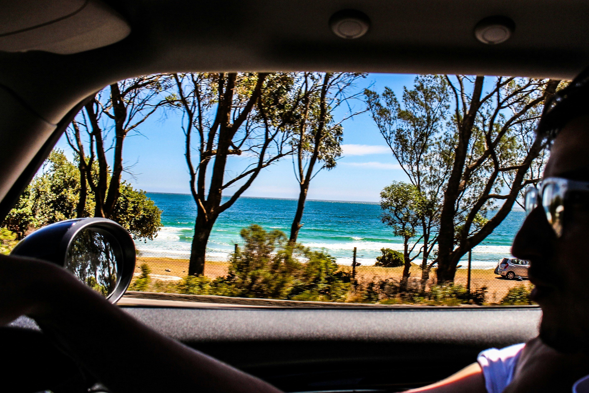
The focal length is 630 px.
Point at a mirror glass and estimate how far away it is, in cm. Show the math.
Pixel: (93, 260)
Opposite edges: (82, 230), (108, 295)
Size in the image = sqrt((108 - 82)^2 + (295 - 230)^2) = 70 px
Real size: about 13.1 cm
Distance = focal length * real size / size in the image = 630 * 13.1 / 70 = 117.9 cm
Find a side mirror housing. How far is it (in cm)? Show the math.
Pixel: (86, 253)
Opposite edges: (24, 238), (133, 268)
Size in the image = sqrt((133 - 24)^2 + (268 - 238)^2) = 113 px
Real size: about 20.9 cm
Distance = focal length * real size / size in the image = 630 * 20.9 / 113 = 116.5 cm
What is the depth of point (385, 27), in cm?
114.3
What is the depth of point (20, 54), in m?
1.118
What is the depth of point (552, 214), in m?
1.010
